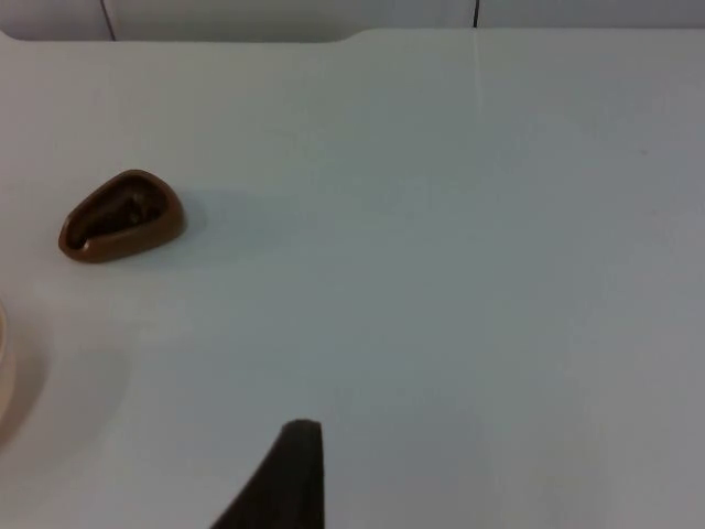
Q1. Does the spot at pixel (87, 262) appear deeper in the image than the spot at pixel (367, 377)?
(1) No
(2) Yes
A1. (2)

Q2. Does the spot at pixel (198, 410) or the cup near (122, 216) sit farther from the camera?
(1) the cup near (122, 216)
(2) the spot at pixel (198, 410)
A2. (1)

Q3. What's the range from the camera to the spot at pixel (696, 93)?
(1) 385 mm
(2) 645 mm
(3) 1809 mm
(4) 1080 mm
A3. (2)

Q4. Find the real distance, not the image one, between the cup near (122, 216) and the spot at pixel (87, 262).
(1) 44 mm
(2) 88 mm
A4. (1)

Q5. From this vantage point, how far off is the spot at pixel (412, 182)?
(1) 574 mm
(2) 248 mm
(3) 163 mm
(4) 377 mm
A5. (1)

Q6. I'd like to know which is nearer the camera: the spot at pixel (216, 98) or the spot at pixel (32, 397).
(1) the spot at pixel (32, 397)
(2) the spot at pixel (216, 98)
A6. (1)

